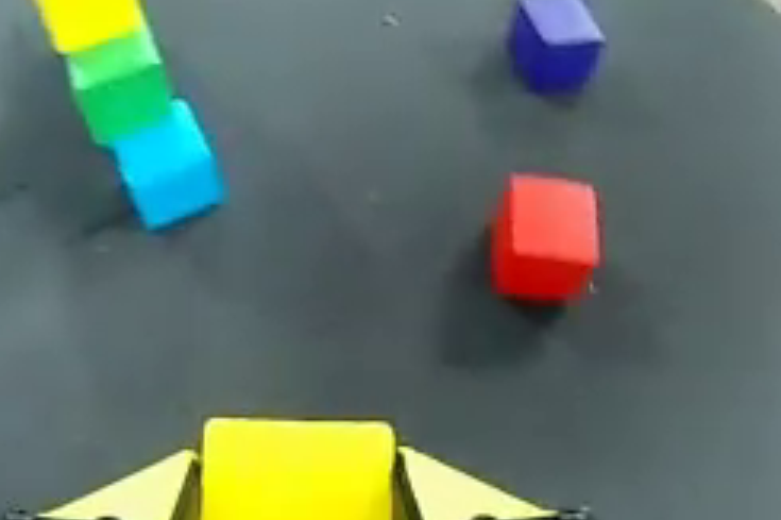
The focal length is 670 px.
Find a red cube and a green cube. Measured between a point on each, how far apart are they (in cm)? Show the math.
Red cube: at (549, 221), depth ≈ 21.1 cm
Green cube: at (116, 78), depth ≈ 21.3 cm
Offset across the image ≈ 15.1 cm
Depth offset = 21.3 − 21.1 = 0.2 cm
Distance = √(offset across the image² + depth offset²) = √(15.1² + 0.2²) = 15.1 cm
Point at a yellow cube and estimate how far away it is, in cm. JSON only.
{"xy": [294, 512], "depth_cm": 10.8}
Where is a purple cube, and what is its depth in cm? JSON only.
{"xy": [556, 39], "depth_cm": 25.4}
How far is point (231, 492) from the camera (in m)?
0.11
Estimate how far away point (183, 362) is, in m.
0.22
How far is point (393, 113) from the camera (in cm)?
27.5
